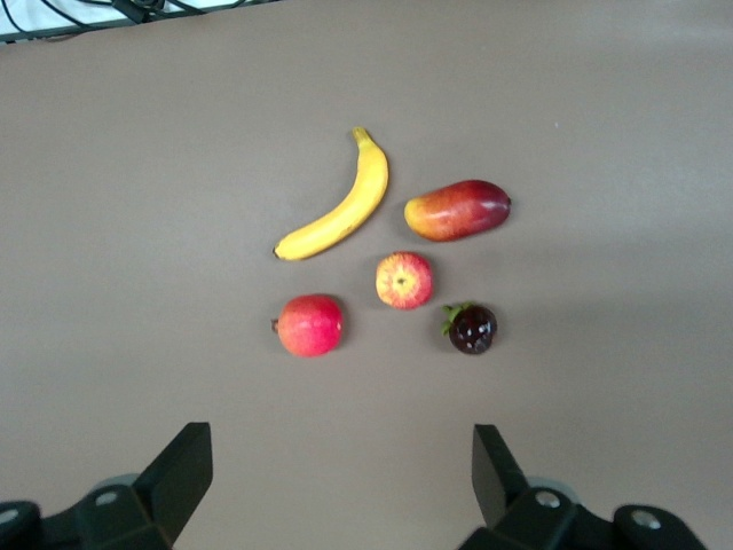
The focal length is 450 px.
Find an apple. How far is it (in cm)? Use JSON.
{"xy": [403, 272], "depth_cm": 50.9}
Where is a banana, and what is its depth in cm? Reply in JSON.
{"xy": [332, 228], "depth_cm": 54.1}
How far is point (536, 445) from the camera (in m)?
0.576
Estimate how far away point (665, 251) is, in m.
0.536
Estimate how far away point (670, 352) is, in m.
0.547
